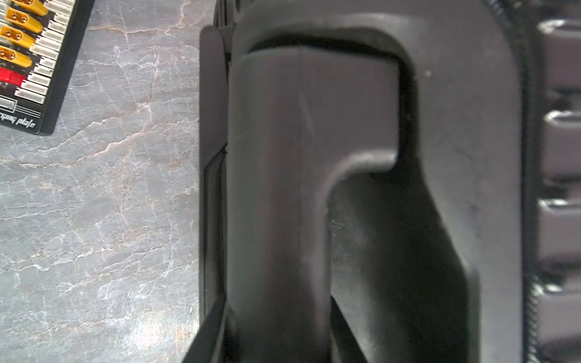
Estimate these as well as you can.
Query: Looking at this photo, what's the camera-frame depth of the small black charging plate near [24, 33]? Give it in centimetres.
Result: 19.6 centimetres.
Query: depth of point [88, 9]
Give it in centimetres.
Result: 21.6 centimetres.
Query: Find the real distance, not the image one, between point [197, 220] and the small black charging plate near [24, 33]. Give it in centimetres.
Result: 19.4 centimetres.
